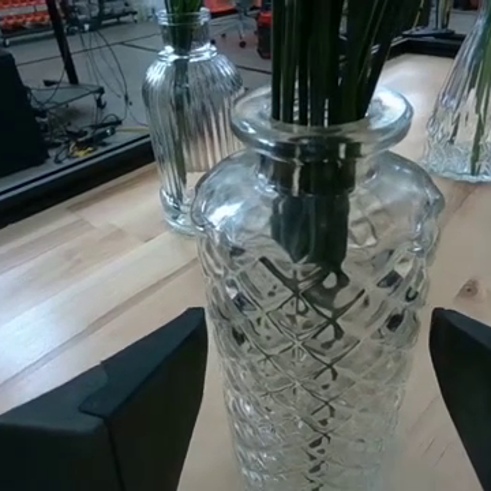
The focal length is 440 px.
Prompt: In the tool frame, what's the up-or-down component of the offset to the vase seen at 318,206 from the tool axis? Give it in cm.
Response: Looks like 3.5 cm up.

